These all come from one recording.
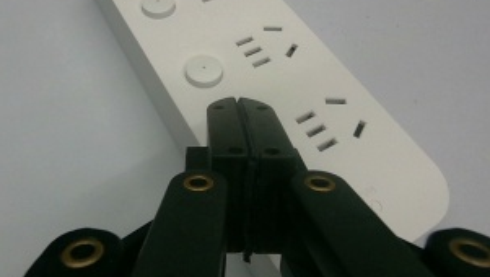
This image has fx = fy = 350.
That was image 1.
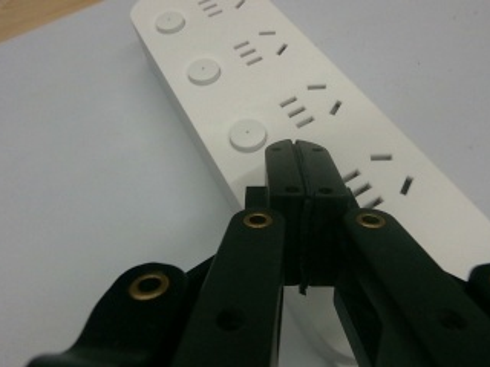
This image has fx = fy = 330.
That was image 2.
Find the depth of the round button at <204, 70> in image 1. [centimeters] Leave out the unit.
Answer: 13.9
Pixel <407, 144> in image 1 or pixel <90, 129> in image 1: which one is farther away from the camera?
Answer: pixel <90, 129> in image 1
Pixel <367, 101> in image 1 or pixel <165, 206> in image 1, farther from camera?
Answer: pixel <367, 101> in image 1
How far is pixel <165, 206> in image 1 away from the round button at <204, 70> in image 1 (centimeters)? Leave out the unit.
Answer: 8.2
